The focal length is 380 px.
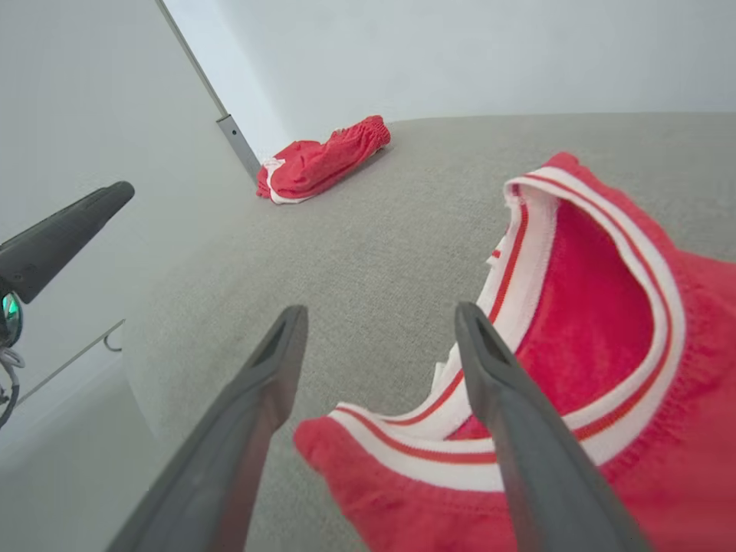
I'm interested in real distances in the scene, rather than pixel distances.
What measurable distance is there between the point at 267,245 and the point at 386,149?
0.623 feet

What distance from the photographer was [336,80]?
873 millimetres

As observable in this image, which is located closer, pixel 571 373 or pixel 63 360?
pixel 571 373

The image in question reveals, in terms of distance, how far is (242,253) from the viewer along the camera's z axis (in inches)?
16.36

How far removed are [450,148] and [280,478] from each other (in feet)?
1.117

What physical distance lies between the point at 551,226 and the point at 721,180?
136mm

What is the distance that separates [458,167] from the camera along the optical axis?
1.144 feet

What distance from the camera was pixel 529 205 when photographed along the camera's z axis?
172 millimetres

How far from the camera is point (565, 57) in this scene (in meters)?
0.501

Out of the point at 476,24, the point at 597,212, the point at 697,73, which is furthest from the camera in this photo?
the point at 476,24

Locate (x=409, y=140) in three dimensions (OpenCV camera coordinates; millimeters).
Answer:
(52, -165, 466)

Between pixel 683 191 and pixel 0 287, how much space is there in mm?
382

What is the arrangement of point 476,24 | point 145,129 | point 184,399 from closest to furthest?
point 184,399
point 476,24
point 145,129

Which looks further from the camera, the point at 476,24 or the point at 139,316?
the point at 476,24

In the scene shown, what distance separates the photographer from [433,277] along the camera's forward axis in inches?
9.71

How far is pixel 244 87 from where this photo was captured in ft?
3.724

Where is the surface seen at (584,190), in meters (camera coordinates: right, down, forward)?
(0.092, -0.037, 0.155)

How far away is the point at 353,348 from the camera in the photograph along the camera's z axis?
236 millimetres

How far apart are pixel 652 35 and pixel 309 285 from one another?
0.486m

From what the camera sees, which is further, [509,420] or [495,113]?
[495,113]

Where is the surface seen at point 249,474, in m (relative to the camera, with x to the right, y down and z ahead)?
(-0.023, 0.038, 0.071)

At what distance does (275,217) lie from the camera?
449 millimetres

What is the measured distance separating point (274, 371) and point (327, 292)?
203 millimetres
